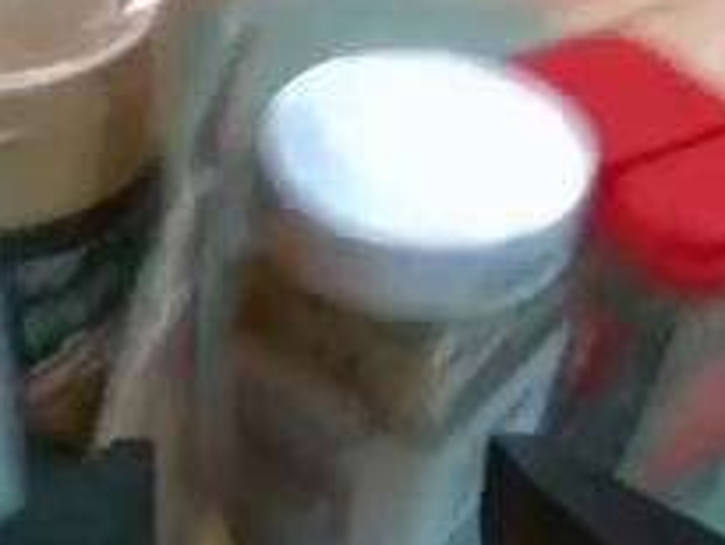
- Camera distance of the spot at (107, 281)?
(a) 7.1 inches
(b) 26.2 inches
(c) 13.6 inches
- a
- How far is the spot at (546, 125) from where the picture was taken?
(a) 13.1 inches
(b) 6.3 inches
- b
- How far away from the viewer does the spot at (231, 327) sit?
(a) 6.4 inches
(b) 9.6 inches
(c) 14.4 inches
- a
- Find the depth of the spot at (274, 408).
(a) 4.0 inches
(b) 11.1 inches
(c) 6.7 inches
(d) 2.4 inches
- c
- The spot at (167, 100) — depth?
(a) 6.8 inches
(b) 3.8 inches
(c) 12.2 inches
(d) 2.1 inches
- a
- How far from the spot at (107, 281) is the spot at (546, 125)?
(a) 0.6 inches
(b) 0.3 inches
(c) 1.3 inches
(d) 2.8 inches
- d
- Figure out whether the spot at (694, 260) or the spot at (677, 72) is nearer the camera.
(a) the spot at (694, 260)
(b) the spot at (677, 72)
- a
